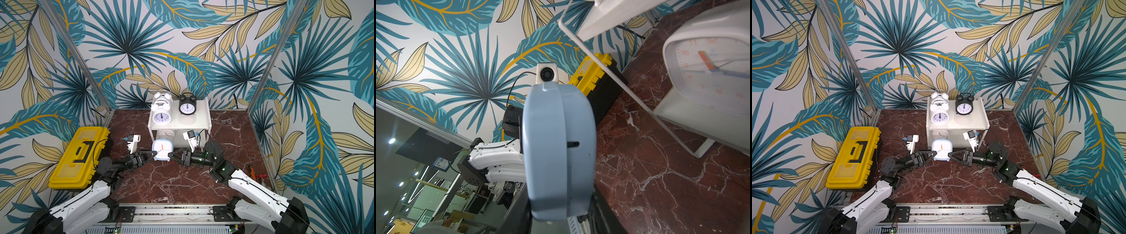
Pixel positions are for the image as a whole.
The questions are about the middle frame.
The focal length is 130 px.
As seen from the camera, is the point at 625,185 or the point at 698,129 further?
the point at 625,185

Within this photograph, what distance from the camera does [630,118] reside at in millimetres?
458

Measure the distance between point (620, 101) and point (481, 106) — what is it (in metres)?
0.64

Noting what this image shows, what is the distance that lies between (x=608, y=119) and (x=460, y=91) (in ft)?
2.21

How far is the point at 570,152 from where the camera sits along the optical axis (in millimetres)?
70

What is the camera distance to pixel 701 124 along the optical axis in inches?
6.27

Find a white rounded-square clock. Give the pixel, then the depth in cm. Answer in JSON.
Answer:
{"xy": [710, 66], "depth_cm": 13.3}

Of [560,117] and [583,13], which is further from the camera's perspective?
[583,13]

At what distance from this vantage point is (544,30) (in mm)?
586

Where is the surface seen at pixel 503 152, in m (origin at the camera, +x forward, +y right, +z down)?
(0.360, -0.154, 0.094)

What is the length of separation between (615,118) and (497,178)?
47.5 cm

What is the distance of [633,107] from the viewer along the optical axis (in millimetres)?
472

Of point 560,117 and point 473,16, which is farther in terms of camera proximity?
point 473,16

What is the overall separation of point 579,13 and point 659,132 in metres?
0.56

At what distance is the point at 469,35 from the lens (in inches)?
21.18

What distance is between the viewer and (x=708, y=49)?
125mm

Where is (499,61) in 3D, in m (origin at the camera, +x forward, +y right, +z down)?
(0.590, -0.270, -0.225)

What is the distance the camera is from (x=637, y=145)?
392 millimetres
